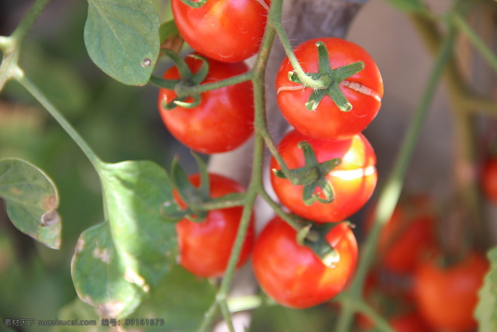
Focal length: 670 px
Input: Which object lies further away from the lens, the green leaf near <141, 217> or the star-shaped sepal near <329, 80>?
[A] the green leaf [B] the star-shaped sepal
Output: A
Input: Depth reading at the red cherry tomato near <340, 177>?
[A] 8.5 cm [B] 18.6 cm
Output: B
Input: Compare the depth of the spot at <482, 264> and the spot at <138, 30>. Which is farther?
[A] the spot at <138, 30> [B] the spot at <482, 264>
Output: B
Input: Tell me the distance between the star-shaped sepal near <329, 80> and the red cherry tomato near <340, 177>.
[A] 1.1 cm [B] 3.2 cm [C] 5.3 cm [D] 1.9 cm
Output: B
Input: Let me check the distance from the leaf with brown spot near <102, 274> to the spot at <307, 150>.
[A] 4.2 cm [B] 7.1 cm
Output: B
